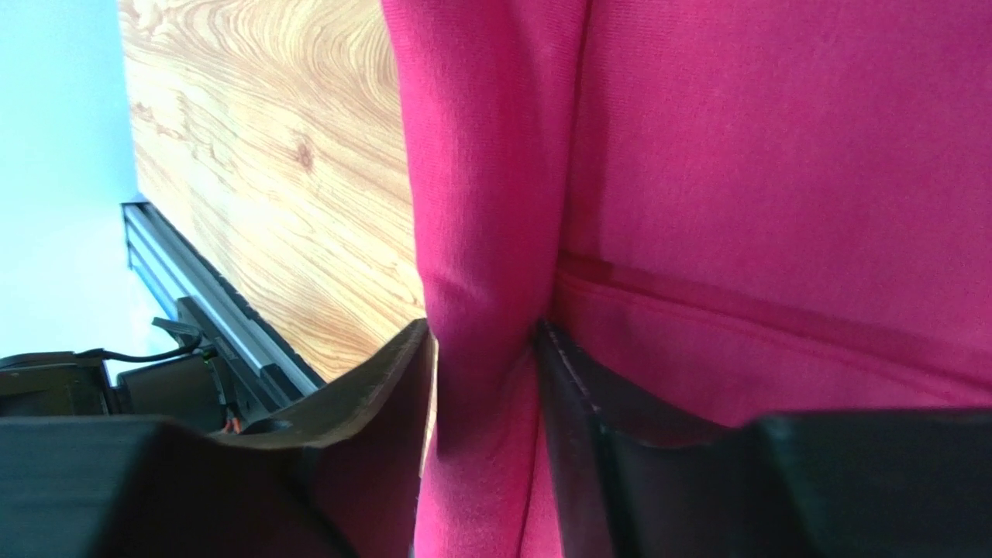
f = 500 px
- distance from fingertips to the pink cloth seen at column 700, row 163: 7.5 cm
